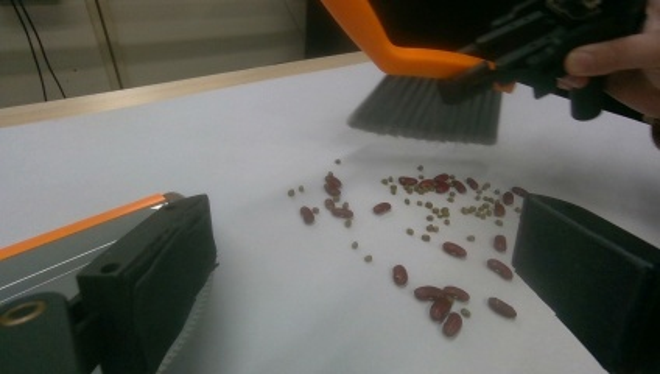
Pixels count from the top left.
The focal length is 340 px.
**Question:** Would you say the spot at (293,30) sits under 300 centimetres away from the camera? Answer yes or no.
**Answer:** Yes.

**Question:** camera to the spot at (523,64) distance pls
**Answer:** 24.2 centimetres.

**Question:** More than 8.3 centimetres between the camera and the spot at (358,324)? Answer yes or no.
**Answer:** Yes.

